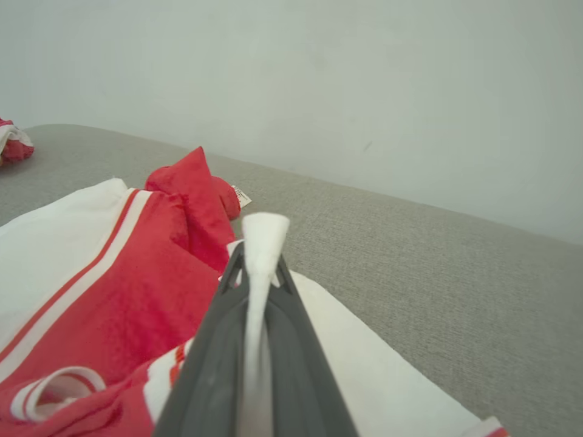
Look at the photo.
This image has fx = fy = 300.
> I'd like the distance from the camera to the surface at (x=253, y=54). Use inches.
19.1 in.
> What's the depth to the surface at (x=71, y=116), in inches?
27.9 in.
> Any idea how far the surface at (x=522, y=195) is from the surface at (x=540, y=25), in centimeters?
20.8 cm.
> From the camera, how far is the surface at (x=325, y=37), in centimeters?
44.0 cm.
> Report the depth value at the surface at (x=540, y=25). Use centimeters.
35.6 cm.
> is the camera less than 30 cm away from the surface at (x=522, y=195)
Nope.
